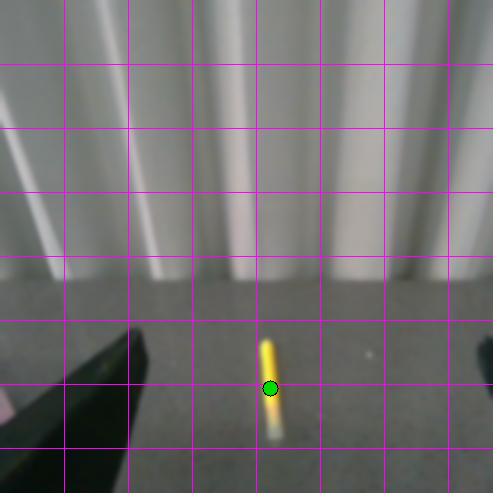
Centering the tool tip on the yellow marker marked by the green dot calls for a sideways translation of 1.2 cm left.
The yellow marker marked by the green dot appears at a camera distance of 44.4 cm.
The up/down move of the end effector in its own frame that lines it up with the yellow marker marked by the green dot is 28.2 cm down.
